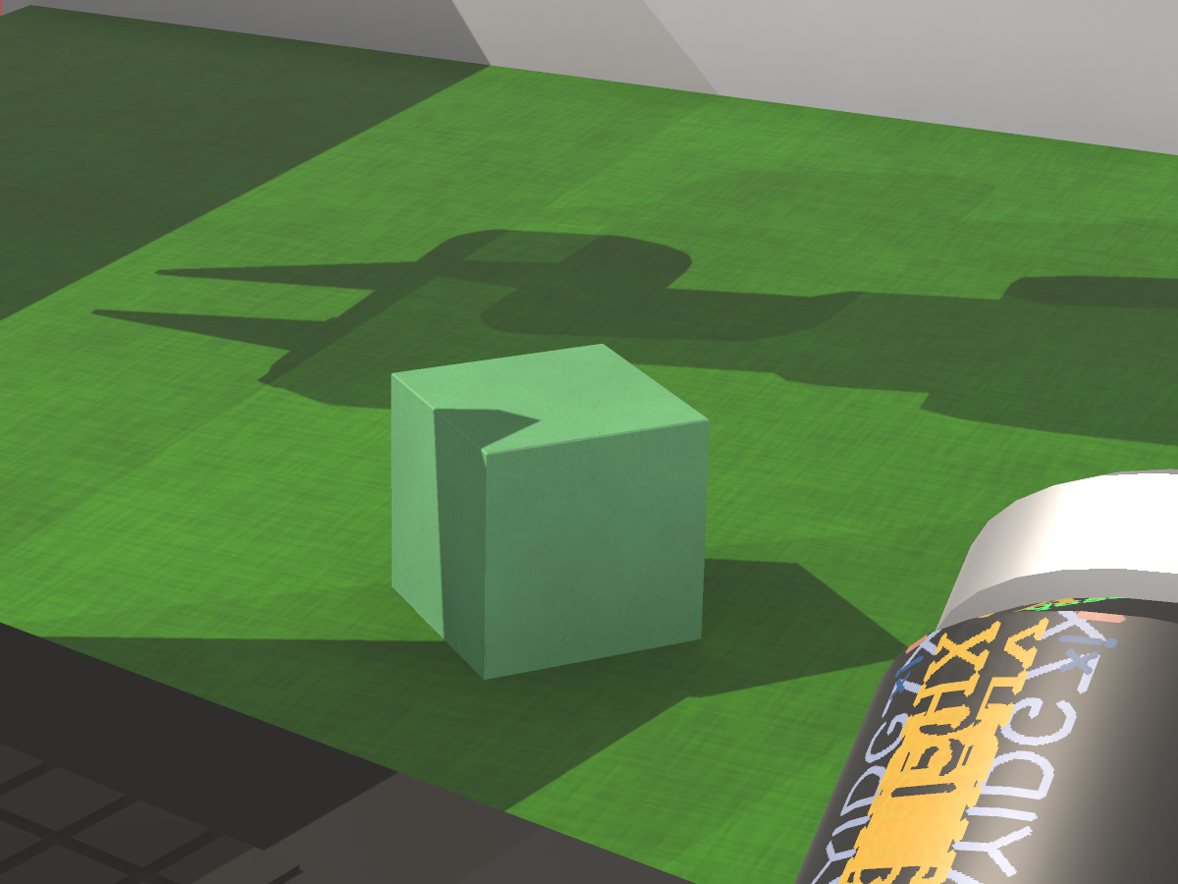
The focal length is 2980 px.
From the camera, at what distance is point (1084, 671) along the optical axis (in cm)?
26.7

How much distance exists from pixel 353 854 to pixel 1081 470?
0.252m

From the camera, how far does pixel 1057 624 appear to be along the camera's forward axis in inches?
10.72

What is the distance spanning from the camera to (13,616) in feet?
1.939

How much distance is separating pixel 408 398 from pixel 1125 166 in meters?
0.388

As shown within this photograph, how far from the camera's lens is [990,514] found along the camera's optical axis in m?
0.651

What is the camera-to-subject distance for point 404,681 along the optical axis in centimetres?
56.8

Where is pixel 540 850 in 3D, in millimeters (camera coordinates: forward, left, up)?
(484, 8, -66)

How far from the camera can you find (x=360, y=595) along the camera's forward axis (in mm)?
604

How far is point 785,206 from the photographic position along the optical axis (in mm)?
861

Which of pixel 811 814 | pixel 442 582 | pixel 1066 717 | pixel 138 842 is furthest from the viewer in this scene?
pixel 442 582

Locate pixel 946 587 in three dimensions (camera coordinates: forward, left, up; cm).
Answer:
(61.4, -7.4, -3.0)

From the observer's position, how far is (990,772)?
266mm

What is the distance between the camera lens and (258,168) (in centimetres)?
88.6

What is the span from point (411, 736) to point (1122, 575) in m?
0.285

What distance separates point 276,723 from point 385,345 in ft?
0.682

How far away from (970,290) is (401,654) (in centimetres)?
26.9

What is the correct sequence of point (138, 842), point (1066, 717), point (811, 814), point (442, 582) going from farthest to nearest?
point (442, 582) → point (811, 814) → point (138, 842) → point (1066, 717)

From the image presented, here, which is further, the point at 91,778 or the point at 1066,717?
the point at 91,778

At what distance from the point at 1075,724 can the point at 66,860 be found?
250 millimetres

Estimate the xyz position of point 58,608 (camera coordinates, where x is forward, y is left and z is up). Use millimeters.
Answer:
(595, 106, -33)
